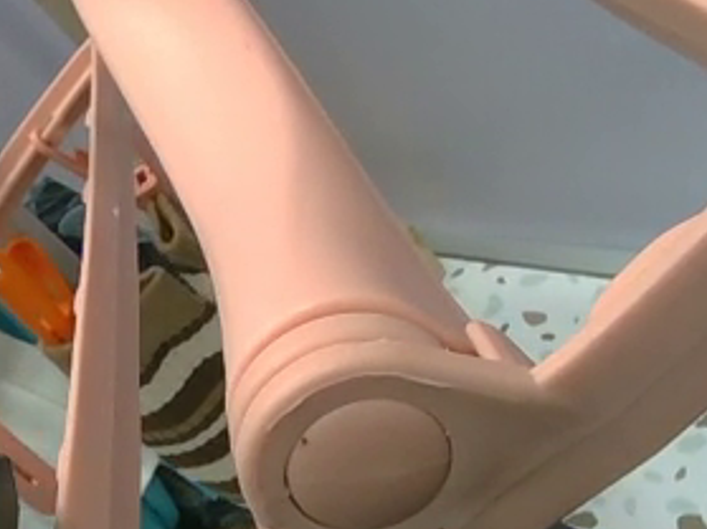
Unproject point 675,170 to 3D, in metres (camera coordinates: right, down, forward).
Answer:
(0.185, -0.053, 0.614)

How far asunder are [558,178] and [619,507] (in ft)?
0.72

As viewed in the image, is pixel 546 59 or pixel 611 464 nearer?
pixel 611 464

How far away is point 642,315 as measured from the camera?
0.10 metres

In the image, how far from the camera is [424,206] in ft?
2.60

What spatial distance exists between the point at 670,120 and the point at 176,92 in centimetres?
48.5

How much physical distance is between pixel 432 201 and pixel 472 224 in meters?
0.04

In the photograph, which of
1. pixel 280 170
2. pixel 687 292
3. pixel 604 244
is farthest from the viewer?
pixel 604 244

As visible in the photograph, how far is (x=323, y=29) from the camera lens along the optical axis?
27.67 inches

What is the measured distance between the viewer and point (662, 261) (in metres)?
0.10

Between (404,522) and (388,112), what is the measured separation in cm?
63.8

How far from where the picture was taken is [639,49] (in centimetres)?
56.1

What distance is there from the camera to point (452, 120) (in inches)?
27.43

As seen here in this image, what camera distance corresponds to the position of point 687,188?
0.62m

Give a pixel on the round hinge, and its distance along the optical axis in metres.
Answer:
(376, 456), 0.101 metres

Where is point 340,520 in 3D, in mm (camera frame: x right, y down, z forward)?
(-1, 27, 103)

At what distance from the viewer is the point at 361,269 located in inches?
4.43

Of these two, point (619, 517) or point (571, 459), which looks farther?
point (619, 517)
